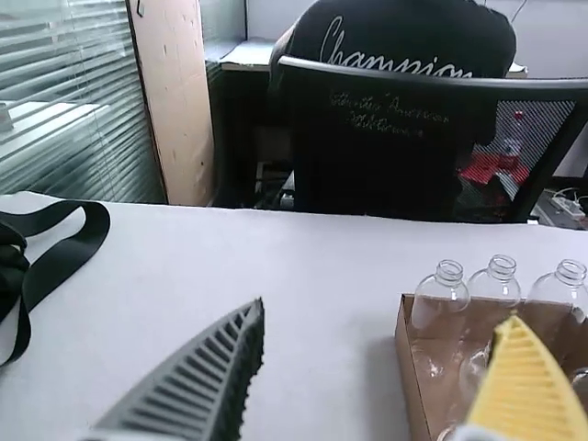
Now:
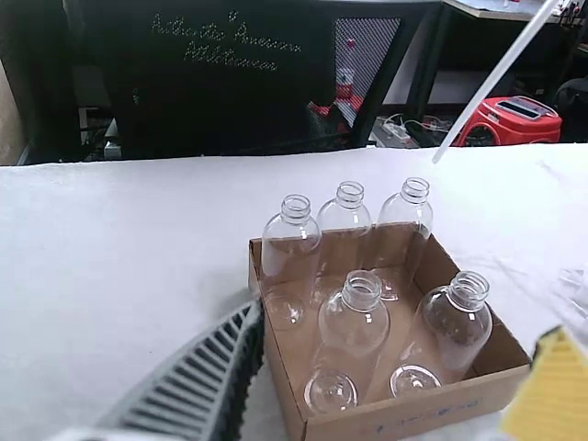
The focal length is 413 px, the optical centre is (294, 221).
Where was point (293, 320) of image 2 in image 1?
[432, 374]
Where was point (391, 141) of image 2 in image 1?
[560, 217]
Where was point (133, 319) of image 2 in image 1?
[296, 342]
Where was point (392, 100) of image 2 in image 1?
[566, 173]
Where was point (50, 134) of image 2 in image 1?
[232, 181]
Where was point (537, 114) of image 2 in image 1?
out of view
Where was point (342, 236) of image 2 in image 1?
[489, 305]
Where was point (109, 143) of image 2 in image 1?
[285, 195]
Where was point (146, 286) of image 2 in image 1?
[308, 317]
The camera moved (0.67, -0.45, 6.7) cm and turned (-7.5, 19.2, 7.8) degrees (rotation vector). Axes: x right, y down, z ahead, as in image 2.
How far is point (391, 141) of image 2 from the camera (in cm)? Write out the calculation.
Match in image 1: (560, 217)
Lens distortion: small
Without the rotation = (560, 217) rotated by (7.5, -19.2, -7.8) degrees = (390, 143)
Parallax in y = 143 − 141 = 2 px, too small to triangulate
Depth ≈ 228.5 cm
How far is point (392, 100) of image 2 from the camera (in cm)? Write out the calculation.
Match in image 1: (566, 173)
Lens distortion: small
Without the rotation = (566, 173) rotated by (7.5, -19.2, -7.8) degrees = (392, 103)
Parallax in y = 103 − 100 = 3 px, too small to triangulate
Depth ≈ 261.9 cm
